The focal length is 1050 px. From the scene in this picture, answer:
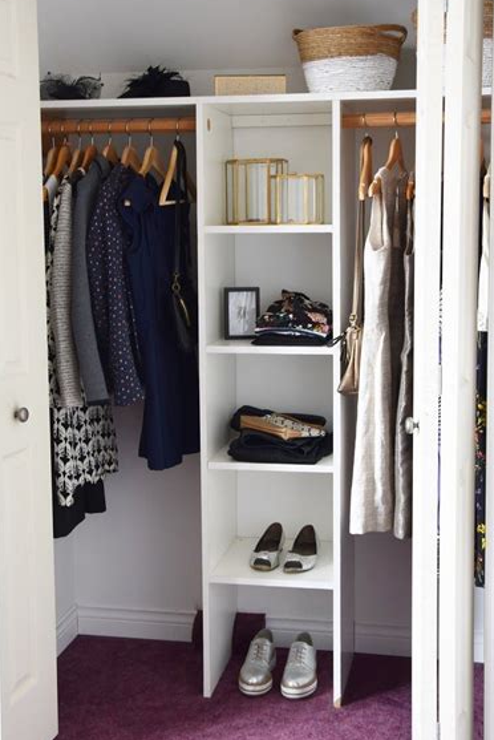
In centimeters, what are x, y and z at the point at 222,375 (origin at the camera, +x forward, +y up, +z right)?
(349, -2, -8)

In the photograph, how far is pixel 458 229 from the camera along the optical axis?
89.1 inches

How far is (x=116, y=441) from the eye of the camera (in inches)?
143

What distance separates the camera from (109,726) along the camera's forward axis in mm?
3159

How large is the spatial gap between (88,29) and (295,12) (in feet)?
2.36

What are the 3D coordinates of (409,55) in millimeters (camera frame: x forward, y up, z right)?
(3429, 1029, 532)

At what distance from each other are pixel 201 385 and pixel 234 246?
60cm

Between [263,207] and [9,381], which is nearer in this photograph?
[9,381]

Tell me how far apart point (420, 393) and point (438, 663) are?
618mm

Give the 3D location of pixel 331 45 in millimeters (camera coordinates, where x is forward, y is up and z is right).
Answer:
(3112, 962, 250)

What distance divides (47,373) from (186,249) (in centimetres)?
75

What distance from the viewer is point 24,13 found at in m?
2.69

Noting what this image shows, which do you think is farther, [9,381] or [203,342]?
[203,342]

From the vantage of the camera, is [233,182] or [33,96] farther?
[233,182]

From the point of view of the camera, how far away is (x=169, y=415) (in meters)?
3.36

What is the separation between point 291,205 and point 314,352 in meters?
0.51

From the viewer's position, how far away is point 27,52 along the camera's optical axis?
2.72 meters

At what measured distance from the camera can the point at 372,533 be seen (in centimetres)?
370

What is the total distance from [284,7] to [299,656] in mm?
2140

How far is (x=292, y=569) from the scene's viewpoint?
3.37 meters

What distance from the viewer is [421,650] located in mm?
2479
